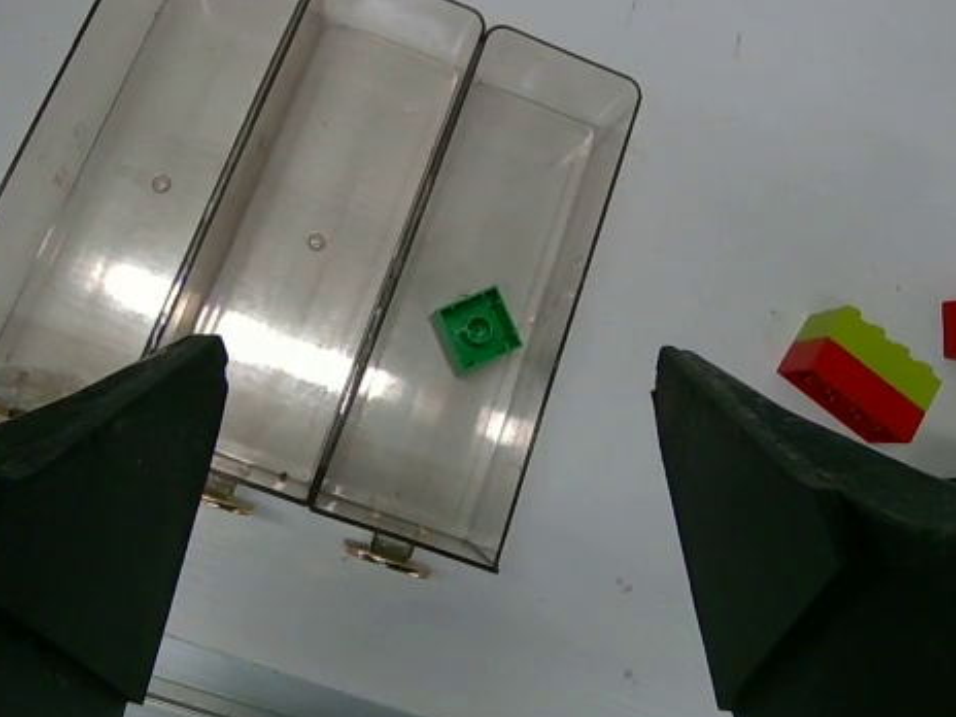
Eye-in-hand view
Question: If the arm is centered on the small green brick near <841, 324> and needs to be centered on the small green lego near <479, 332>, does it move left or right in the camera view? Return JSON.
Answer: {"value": "left"}

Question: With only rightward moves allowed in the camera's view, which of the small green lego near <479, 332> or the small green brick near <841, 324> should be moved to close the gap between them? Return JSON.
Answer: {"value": "the small green lego"}

